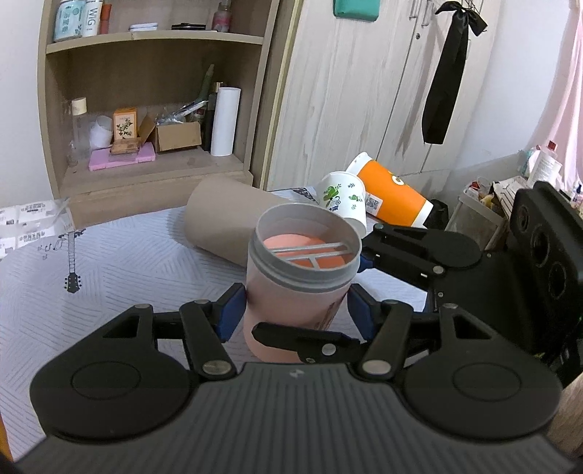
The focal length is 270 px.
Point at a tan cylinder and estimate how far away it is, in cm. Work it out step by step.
Pixel: (226, 215)
Edges: (218, 257), (248, 184)
Span in the image = sqrt((248 - 218)**2 + (257 - 184)**2) = 79 px
Actual span ~ 7.3 cm
Distance = focal length * actual span / span in the image = 270 * 7.3 / 79 = 24.9 cm
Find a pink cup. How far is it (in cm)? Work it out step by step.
Pixel: (292, 303)
Edges: (246, 279), (348, 287)
Span in the image = sqrt((348 - 246)**2 + (287 - 279)**2) = 102 px
Actual span ~ 5.1 cm
Distance = focal length * actual span / span in the image = 270 * 5.1 / 102 = 13.5 cm
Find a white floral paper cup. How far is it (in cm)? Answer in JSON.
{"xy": [343, 201], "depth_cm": 31.3}
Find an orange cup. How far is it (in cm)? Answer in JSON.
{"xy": [394, 197], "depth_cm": 37.0}
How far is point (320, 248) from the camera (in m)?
0.142
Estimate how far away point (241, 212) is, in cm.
23.1
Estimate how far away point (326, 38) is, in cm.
49.0
